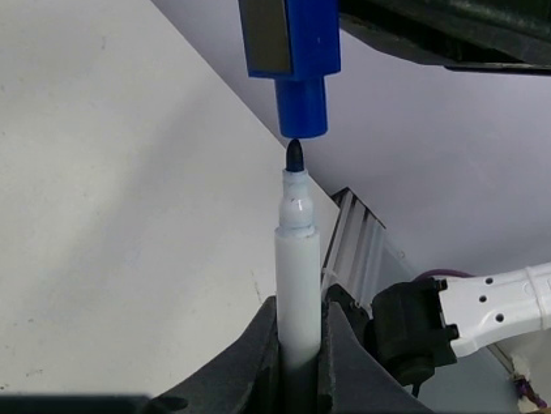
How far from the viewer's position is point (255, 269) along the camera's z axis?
53.2cm

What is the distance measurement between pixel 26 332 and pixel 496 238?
2.058 ft

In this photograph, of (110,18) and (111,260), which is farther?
(110,18)

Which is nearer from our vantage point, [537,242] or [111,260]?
[111,260]

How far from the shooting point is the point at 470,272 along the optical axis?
2.567 ft

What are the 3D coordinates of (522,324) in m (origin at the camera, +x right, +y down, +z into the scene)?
(0.214, 0.101, 0.415)

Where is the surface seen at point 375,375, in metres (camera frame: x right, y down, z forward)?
(0.018, 0.030, 0.087)

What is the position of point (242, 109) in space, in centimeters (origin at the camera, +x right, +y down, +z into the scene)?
(-4.0, -12.0, 65.4)

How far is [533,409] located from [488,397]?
0.426 ft

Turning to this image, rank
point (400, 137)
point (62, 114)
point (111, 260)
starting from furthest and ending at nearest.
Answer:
point (400, 137)
point (62, 114)
point (111, 260)

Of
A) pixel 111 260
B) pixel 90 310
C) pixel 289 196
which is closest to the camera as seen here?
pixel 289 196

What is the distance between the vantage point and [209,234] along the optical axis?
50.9cm

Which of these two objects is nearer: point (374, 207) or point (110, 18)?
point (110, 18)

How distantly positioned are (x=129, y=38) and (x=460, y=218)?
49.2cm

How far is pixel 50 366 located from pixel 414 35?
0.326 metres

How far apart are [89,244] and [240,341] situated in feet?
1.092

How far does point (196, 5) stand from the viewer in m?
0.653

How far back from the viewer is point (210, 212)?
0.526 m

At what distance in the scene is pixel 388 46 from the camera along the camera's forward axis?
12.0cm

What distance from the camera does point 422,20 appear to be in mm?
90

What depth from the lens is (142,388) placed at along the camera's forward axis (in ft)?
1.253

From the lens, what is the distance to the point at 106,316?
1.279 feet

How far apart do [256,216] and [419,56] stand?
455 millimetres
